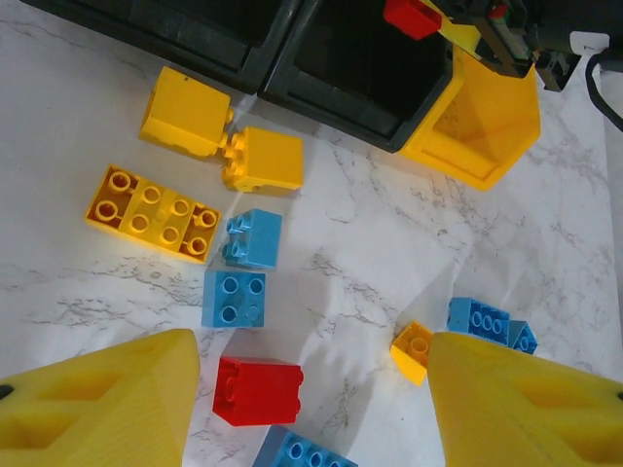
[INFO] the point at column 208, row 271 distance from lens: 0.223 m.
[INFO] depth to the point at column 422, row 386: 0.317 m.
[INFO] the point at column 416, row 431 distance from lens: 0.306 m.
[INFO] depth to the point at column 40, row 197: 0.188 m.
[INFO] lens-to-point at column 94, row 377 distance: 0.072 m.
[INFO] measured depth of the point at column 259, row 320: 0.224 m.
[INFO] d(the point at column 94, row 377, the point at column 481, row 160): 0.341 m.
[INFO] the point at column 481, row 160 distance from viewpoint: 0.337 m.
